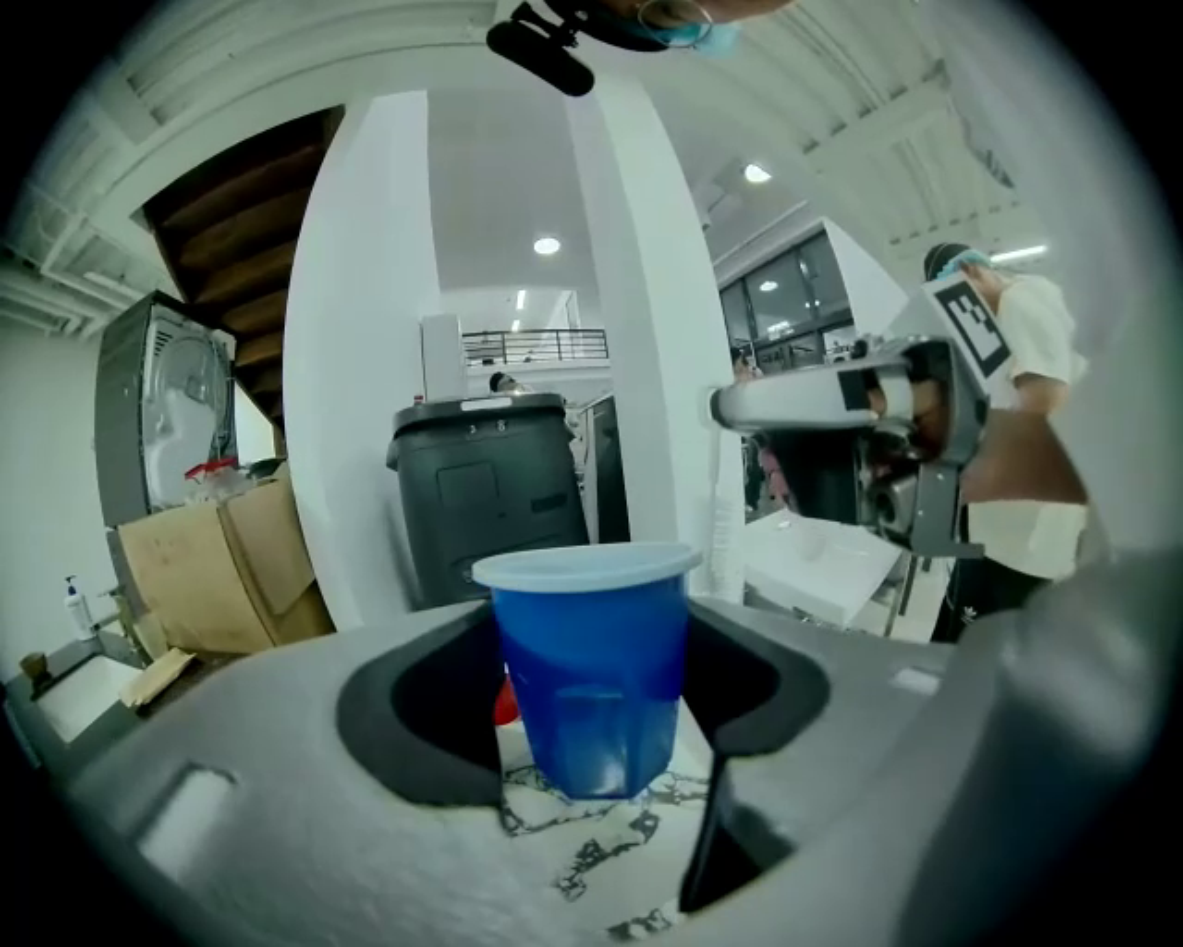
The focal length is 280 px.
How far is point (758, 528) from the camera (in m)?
0.888
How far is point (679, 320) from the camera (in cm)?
52.5
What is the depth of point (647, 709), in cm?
6.5
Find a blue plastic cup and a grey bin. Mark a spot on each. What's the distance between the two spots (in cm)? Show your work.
Blue plastic cup: at (594, 622), depth ≈ 6.2 cm
Grey bin: at (487, 468), depth ≈ 70.2 cm
Gap across the image ≈ 28.5 cm
Depth gap = 70.2 - 6.2 = 64.0 cm
Total distance = √(gap across the image² + depth gap²) = √(28.5² + 64.0²) = 70.1 cm
